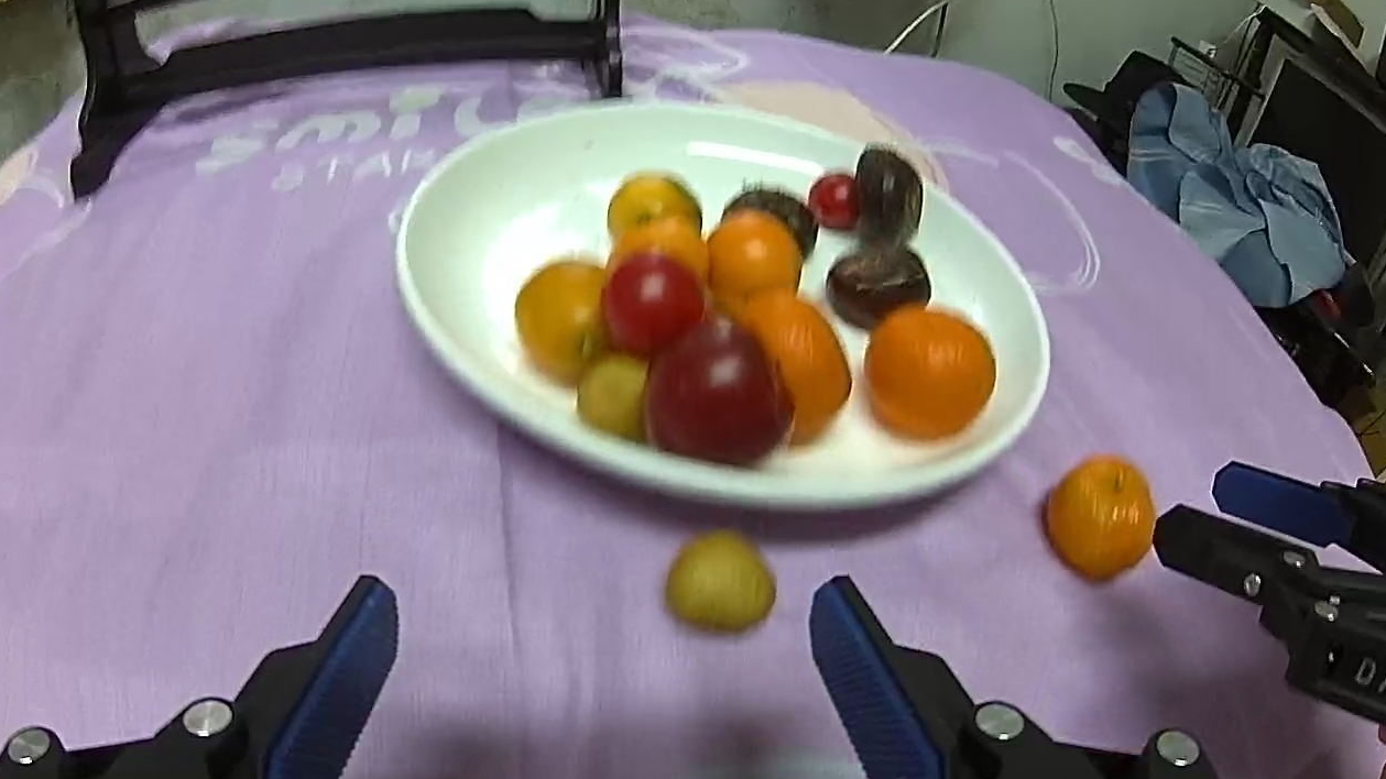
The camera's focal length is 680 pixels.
Operator: To keep a napkin apart from the orange at pixel x=928, y=360, which side of the photo, right or left, should it be placed on?
Robot: left
Operator: If the yellow-green fruit at pixel x=720, y=583 and the orange at pixel x=928, y=360 are sorted by x with reverse=True, which ends up last, the orange at pixel x=928, y=360 or the yellow-green fruit at pixel x=720, y=583?
Robot: the yellow-green fruit
